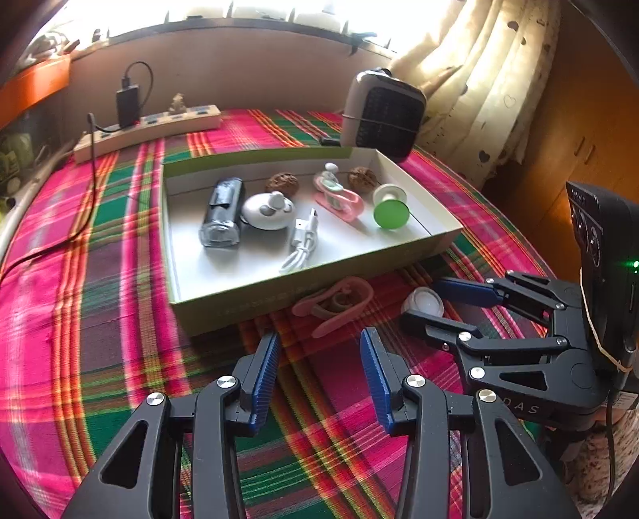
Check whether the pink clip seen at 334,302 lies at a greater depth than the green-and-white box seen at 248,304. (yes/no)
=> Yes
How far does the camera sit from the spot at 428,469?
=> 0.040 metres
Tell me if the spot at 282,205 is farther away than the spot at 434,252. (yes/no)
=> No
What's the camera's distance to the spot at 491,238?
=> 0.285 metres
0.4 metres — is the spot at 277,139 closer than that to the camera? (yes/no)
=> Yes
